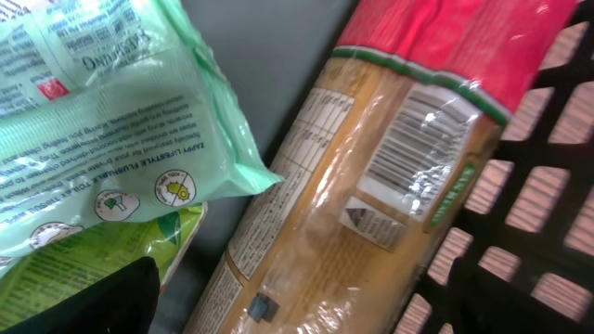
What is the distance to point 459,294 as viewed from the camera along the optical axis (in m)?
0.078

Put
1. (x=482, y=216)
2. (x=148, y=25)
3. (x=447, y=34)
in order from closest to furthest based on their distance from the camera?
(x=148, y=25)
(x=447, y=34)
(x=482, y=216)

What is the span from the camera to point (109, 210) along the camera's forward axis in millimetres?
92

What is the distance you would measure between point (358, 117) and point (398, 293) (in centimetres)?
7.4

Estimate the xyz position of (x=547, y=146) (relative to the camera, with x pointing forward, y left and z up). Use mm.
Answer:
(122, -102, 9)

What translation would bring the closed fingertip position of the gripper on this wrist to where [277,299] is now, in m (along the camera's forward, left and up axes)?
(0.021, 0.007, -0.017)

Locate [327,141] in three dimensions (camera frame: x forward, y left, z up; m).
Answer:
(0.118, -0.011, 0.010)

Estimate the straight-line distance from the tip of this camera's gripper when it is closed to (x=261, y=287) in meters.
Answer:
0.029

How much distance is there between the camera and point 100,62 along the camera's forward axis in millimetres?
82

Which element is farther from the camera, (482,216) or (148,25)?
(482,216)

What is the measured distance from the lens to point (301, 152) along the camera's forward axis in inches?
4.79

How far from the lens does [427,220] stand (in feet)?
0.375

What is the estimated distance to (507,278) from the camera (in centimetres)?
11.4

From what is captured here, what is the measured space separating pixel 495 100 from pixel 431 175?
0.036m

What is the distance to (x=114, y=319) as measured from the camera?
7.5 centimetres

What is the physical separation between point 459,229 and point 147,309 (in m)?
0.135

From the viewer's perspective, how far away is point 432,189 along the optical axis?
0.367ft

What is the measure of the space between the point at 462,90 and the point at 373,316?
0.310 feet

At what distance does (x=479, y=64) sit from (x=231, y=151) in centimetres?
9.4

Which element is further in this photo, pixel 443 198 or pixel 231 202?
pixel 231 202

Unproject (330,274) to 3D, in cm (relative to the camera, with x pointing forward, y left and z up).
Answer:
(11.6, -1.2, -4.1)

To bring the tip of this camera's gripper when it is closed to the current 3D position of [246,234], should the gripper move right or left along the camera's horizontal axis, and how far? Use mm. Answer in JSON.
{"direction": "left", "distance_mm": 21}

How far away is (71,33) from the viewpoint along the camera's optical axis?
0.259ft

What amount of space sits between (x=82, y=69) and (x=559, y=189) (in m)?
0.162

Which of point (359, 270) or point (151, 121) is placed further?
point (359, 270)

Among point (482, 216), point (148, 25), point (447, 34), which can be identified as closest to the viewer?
point (148, 25)

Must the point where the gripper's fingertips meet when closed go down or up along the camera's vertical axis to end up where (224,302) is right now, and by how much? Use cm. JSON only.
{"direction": "down", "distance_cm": 2.2}
